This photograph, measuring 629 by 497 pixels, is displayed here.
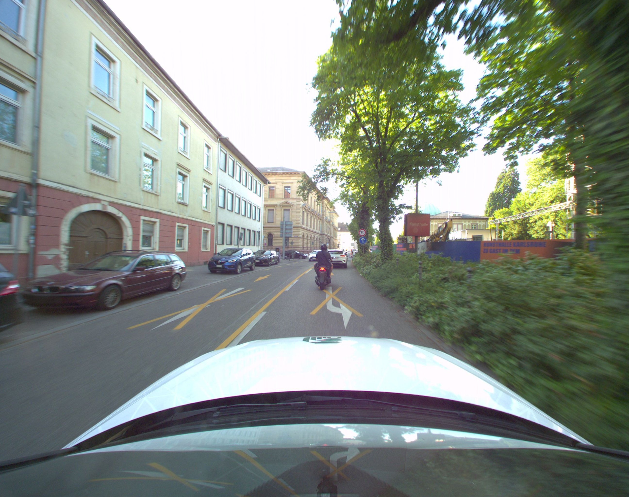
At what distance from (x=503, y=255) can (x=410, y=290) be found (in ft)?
8.49

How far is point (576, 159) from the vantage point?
2277 mm

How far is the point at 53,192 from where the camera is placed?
27.4 feet

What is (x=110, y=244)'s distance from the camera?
11.0 metres

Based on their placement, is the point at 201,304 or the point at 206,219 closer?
the point at 201,304

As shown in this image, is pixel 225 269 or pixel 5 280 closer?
pixel 5 280

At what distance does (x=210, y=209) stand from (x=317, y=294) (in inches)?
637

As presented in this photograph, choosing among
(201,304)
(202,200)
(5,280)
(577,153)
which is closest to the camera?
(577,153)

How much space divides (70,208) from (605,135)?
543 inches

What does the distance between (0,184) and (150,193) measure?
19.8 feet

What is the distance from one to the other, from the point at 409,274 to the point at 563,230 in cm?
4250

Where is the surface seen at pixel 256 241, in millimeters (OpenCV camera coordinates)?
(-8579, -770, 32129)

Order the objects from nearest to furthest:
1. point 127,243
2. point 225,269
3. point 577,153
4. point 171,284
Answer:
1. point 577,153
2. point 171,284
3. point 127,243
4. point 225,269

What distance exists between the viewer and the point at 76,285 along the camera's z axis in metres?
5.48

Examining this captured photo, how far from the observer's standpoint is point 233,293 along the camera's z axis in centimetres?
827

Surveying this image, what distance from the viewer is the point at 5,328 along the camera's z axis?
12.2ft

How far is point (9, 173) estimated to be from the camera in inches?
289

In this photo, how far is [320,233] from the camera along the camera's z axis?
2598 inches

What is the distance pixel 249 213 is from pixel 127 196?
18425mm

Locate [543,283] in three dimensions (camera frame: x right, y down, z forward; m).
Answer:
(3.42, 0.55, 3.58)

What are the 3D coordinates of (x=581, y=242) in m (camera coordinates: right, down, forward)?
(9.81, -0.18, 8.80)

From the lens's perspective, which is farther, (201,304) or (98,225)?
(98,225)

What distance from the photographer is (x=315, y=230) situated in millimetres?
59886
